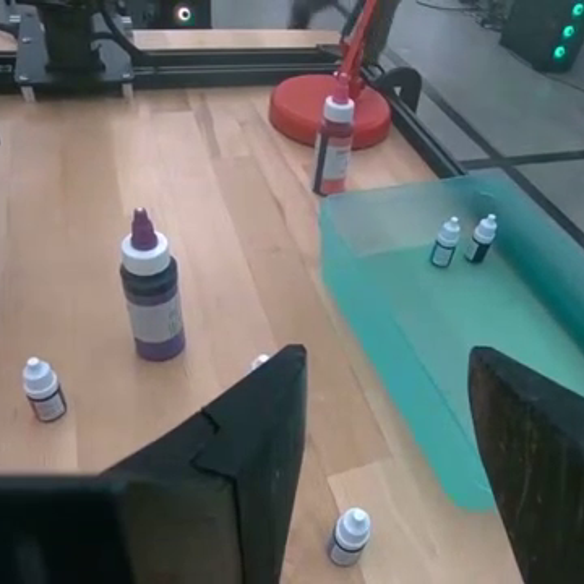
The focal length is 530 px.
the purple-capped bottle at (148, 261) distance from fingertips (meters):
0.239
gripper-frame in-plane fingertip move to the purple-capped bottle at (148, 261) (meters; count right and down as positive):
[-0.121, 0.038]
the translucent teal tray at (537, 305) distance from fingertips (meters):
0.391
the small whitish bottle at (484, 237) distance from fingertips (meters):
0.389
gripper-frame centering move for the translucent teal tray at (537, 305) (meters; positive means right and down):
[0.166, 0.119]
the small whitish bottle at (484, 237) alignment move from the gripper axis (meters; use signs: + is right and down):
[0.122, 0.066]
